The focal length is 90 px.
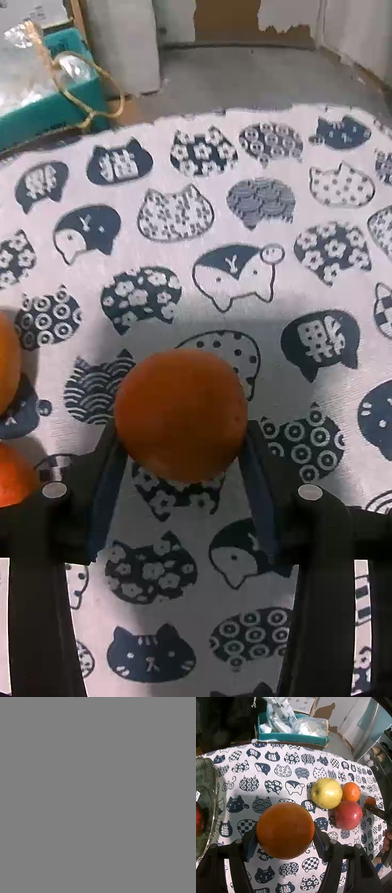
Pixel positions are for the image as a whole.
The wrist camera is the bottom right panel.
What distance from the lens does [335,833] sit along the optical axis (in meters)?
0.204

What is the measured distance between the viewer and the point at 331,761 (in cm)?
27.3

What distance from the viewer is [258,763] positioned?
0.196 metres

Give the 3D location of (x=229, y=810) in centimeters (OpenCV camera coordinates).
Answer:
(-11.9, 2.8, 13.9)

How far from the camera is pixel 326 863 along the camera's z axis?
0.160 m

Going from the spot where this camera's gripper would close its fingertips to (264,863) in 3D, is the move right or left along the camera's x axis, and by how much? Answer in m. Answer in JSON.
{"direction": "left", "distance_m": 0.036}

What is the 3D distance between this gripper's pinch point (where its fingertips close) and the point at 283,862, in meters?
0.089

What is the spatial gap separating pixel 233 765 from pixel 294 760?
0.155m

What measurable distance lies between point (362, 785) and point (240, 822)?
42.4cm

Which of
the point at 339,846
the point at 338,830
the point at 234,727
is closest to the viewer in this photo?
the point at 339,846

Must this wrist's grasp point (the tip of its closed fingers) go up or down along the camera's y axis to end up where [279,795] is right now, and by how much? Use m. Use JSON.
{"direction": "up", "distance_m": 0.039}

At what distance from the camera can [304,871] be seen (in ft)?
0.467

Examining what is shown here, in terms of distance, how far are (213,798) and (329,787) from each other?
0.251 m

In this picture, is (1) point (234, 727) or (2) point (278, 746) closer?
(2) point (278, 746)

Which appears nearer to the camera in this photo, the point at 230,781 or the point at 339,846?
the point at 339,846

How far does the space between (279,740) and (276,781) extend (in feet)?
0.787

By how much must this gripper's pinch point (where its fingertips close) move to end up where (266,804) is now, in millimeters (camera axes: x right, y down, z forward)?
(-40, -22, 42)

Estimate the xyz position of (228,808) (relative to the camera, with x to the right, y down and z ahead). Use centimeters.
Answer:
(-12.3, 2.4, 14.0)

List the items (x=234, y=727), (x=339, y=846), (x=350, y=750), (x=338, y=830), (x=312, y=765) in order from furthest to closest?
1. (x=350, y=750)
2. (x=234, y=727)
3. (x=312, y=765)
4. (x=338, y=830)
5. (x=339, y=846)

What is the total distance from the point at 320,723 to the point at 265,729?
0.266 m

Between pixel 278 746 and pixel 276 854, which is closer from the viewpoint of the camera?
pixel 276 854

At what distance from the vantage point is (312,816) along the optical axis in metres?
0.203

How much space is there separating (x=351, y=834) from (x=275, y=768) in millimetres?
276

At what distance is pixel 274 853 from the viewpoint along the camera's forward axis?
0.076 metres

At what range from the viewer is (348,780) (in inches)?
11.34

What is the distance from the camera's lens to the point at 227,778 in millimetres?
158

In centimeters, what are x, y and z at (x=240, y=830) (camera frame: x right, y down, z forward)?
(-9.1, 6.1, 13.0)
